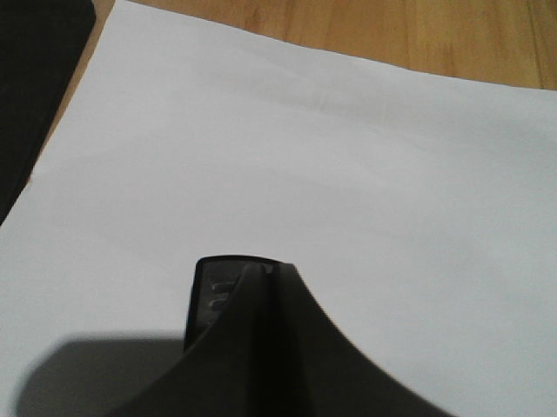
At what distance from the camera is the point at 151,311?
18.5 centimetres

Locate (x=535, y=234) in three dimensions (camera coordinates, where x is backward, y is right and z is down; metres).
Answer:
(-0.207, 0.127, 0.020)

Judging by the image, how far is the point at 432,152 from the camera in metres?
0.227

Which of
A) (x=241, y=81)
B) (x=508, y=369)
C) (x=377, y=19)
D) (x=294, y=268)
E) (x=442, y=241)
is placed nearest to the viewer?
(x=294, y=268)

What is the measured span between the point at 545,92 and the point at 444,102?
0.059 metres

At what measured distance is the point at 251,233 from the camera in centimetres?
20.7

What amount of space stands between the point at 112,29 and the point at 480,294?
0.765 feet

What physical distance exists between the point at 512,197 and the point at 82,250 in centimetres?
20.7

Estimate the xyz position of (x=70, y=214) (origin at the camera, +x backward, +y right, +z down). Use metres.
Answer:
(-0.202, -0.092, 0.010)

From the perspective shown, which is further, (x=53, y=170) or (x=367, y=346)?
(x=53, y=170)

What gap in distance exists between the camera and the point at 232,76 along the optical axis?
239 mm

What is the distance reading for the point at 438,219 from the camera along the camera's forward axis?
210 mm

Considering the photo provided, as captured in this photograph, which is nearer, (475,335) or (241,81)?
(475,335)

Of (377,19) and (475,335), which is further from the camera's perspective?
(377,19)

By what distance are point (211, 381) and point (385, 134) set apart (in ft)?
0.624

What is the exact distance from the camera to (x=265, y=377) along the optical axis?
0.095 meters

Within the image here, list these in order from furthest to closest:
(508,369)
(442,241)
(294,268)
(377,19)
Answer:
(377,19), (442,241), (508,369), (294,268)

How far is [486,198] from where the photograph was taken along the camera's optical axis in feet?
0.706

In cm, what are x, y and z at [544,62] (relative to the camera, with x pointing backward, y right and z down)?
(-25.5, 16.1, -7.6)

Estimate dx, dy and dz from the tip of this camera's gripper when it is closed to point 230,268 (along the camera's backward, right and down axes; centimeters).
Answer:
(-3.7, -1.5, -0.2)

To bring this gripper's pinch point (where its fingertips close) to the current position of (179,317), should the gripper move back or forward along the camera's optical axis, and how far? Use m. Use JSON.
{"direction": "forward", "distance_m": 0.065}

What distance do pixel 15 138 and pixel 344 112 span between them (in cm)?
16.5

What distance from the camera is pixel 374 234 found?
0.677 feet

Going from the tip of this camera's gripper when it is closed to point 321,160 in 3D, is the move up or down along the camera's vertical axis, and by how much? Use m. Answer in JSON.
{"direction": "up", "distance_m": 0.047}

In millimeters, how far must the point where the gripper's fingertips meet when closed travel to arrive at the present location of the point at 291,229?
89

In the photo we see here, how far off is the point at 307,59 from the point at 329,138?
5.2 cm

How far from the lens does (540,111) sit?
0.784 feet
